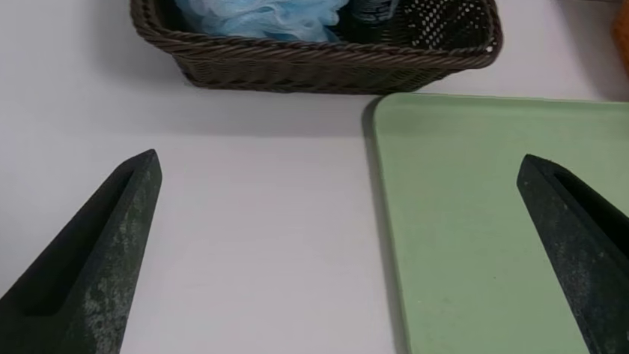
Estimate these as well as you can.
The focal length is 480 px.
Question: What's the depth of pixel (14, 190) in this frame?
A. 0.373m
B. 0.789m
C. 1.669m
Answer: A

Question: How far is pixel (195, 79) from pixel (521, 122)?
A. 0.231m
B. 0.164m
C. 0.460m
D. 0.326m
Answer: D

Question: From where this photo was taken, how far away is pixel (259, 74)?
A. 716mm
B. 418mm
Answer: B

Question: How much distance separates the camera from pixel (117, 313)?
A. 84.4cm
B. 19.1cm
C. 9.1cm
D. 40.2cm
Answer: C

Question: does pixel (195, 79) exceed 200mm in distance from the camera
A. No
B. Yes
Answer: B

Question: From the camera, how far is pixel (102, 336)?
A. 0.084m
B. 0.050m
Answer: A

